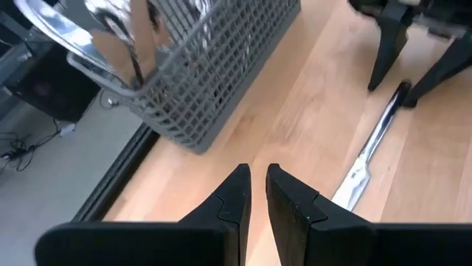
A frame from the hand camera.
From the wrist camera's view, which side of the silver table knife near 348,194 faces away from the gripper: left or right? right
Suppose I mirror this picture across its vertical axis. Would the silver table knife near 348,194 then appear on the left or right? left
